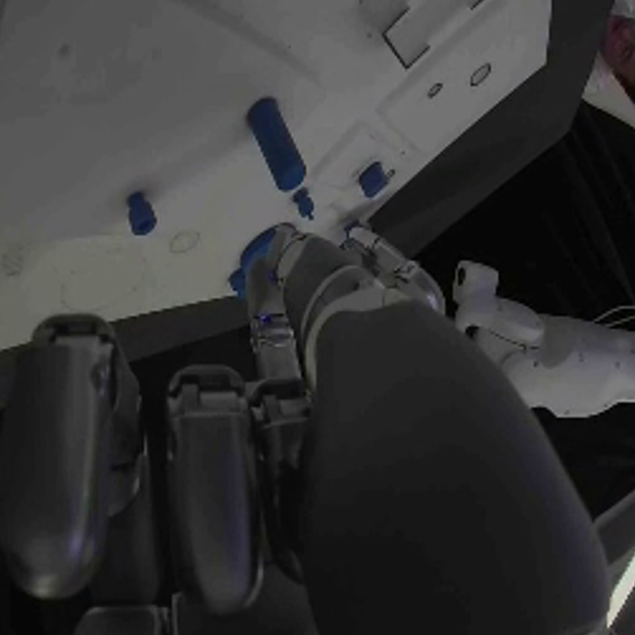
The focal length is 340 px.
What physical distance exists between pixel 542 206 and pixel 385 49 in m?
1.17

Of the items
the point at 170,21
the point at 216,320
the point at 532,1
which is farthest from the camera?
the point at 216,320

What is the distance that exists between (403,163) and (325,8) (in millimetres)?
208

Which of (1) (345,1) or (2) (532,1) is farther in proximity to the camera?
(2) (532,1)

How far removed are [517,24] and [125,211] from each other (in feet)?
0.96

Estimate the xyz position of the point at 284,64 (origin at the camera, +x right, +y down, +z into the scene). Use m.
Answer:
(-0.017, -0.097, 0.147)

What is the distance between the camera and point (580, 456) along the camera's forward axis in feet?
3.10

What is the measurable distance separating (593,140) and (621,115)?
210 mm

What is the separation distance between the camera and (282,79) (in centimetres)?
15.4

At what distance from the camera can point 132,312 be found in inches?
10.80

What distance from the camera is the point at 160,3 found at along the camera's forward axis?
3.66 inches

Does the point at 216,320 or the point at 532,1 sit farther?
the point at 216,320

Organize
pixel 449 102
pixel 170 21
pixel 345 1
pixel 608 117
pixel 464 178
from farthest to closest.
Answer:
1. pixel 608 117
2. pixel 464 178
3. pixel 449 102
4. pixel 345 1
5. pixel 170 21

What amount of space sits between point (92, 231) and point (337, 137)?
17.3 cm

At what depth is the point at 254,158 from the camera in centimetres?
19.4

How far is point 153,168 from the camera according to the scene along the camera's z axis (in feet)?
0.50

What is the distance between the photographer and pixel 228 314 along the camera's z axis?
433 millimetres

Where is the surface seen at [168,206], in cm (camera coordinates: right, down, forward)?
(-8.5, -5.2, 18.2)

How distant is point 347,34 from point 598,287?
4.240ft

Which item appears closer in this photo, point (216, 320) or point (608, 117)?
point (216, 320)

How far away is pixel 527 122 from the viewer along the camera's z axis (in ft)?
1.37

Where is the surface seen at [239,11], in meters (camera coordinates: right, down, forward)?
(-0.035, -0.105, 0.123)

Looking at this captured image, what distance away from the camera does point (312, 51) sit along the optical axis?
0.533ft
